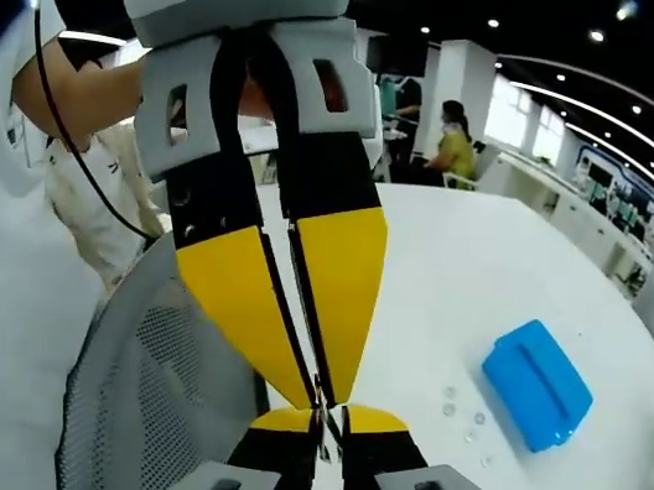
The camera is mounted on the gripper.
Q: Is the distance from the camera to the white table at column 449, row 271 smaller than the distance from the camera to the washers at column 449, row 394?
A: no
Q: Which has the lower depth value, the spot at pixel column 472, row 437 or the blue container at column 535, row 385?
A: spot at pixel column 472, row 437
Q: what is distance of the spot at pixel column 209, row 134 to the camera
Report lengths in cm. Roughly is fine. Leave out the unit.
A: 6
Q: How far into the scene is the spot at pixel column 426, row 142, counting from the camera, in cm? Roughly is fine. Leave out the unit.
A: 413
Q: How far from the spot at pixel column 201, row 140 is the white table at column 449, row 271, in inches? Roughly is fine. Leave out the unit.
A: 19
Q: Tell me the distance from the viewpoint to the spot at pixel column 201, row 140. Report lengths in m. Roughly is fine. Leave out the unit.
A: 0.06
